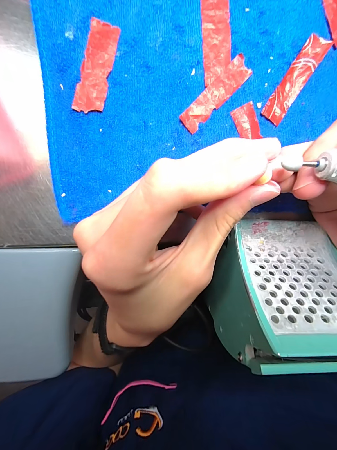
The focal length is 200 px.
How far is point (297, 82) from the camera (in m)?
0.137
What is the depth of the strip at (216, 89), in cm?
14.1
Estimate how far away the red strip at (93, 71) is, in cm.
13.5
